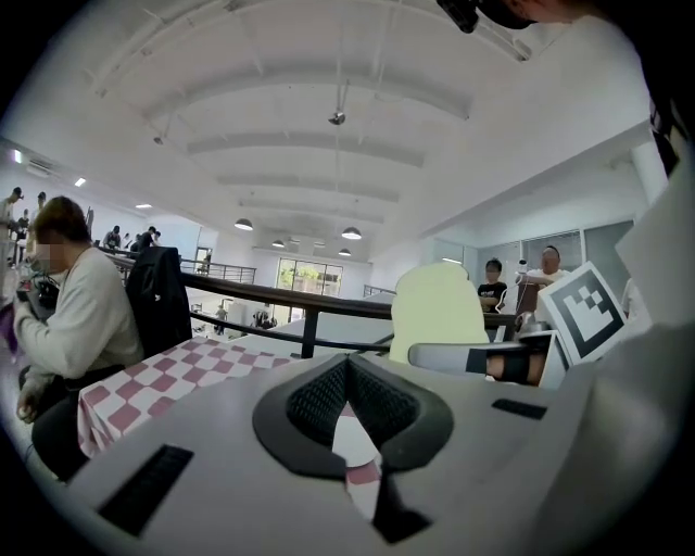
Input: Which one is closer to the lens, the point at x=371, y=129 or the point at x=306, y=337, in this image?
Output: The point at x=306, y=337, I think.
Input: ok so the point at x=211, y=373 and the point at x=406, y=130, which one is further away from the camera in this shot
Output: That would be the point at x=406, y=130.
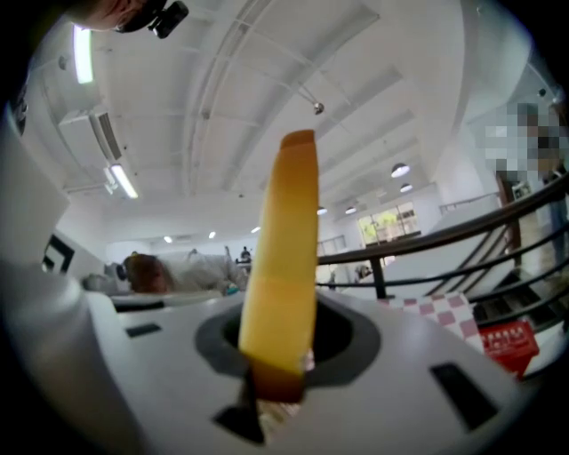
Input: Which one is closer to the lens, the point at x=254, y=143 or the point at x=200, y=151, in this image?
Output: The point at x=200, y=151, I think.
Input: ok so the point at x=257, y=142 and the point at x=320, y=156, which one is further away from the camera in this shot
Output: That would be the point at x=320, y=156.
